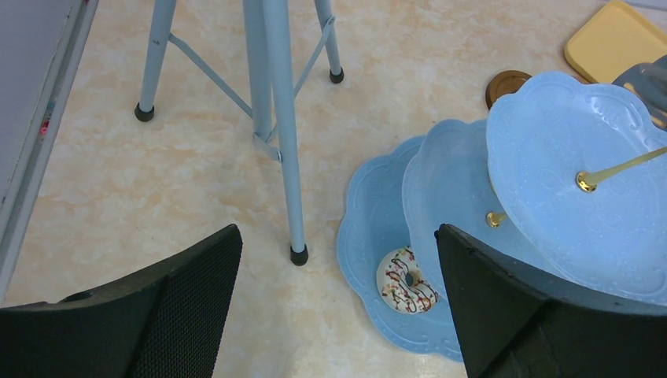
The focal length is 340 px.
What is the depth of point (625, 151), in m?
0.234
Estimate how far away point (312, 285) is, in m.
0.368
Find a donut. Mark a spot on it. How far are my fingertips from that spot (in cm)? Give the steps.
Where the fingertips would meet: at (339, 233), depth: about 14.9 cm
Donut: at (408, 295), depth: about 34.9 cm
Ahead = object depth - fingertip depth = 34.9 - 14.9 = 20.0 cm
Right of the fingertips: about 7.1 cm
Down from the fingertips: about 9.0 cm
Distance = sqrt(ahead^2 + right^2 + down^2) = sqrt(20.0^2 + 7.1^2 + 9.0^2) = 23.1 cm
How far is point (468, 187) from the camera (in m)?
0.323
